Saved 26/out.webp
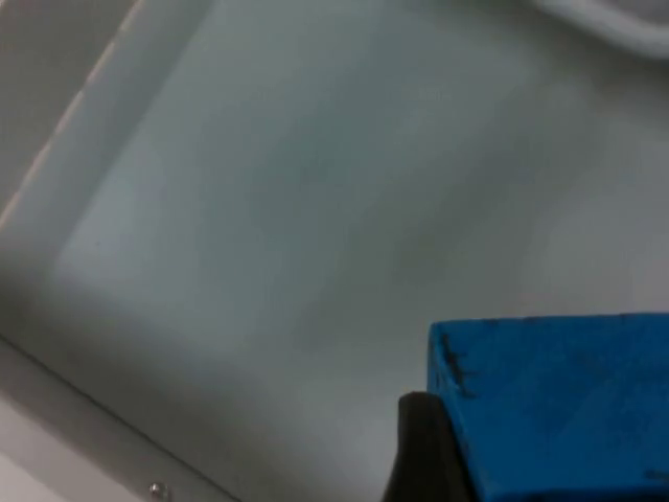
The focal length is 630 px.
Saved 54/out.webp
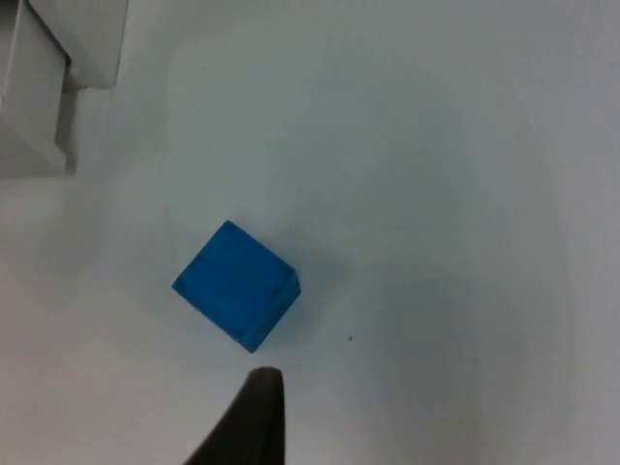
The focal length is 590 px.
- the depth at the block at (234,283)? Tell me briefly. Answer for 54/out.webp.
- From the lens, the block at (234,283) is about 32.2cm away.
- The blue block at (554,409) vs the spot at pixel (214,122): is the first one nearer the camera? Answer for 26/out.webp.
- Yes.
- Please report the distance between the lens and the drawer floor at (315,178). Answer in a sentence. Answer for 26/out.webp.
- Measured from the camera, the drawer floor at (315,178) is 27.1cm away.
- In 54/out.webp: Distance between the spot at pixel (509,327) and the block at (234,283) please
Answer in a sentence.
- From the spot at pixel (509,327) to the block at (234,283) it is 16.8cm.
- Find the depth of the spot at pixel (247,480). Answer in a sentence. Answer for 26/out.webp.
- The spot at pixel (247,480) lies at roughly 24.2cm from the camera.
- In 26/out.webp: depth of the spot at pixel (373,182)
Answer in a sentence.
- The estimated depth of the spot at pixel (373,182) from the camera is 26.9cm.
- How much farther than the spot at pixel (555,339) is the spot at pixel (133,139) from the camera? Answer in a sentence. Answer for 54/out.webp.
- Measured from the camera, the spot at pixel (133,139) sits behind the spot at pixel (555,339) by 6.5cm.
